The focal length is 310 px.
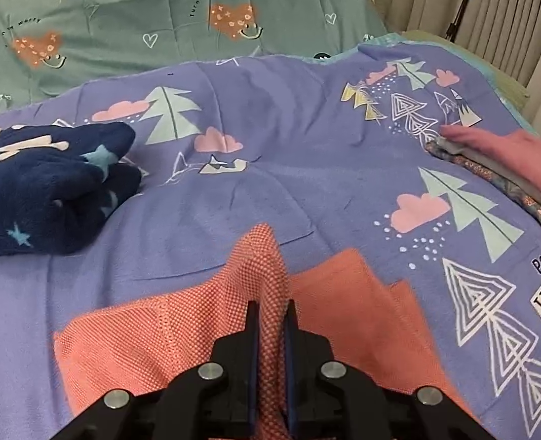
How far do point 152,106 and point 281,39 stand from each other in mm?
610

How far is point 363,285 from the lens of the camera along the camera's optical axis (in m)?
0.232

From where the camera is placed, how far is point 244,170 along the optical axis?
0.365 m

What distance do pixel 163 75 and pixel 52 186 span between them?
43.1cm

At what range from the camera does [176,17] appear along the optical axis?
2.412 feet

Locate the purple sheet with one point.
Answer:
(303, 165)

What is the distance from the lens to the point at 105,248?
24.5 cm

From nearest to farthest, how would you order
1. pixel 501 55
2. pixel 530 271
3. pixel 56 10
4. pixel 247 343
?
pixel 247 343, pixel 530 271, pixel 56 10, pixel 501 55

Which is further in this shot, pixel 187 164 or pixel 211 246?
pixel 187 164

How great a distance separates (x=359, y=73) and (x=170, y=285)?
670 millimetres

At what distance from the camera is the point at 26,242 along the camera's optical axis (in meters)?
0.207

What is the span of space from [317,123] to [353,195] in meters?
0.305

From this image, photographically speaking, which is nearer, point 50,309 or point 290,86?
point 50,309

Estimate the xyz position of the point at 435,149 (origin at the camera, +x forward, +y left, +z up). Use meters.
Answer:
(0.513, -0.306, 0.134)

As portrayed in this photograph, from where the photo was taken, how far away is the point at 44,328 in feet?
0.601

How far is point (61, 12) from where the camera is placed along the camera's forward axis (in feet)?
1.870

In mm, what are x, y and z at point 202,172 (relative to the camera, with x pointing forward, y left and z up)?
(383, 85, 60)

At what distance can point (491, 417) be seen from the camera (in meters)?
0.163
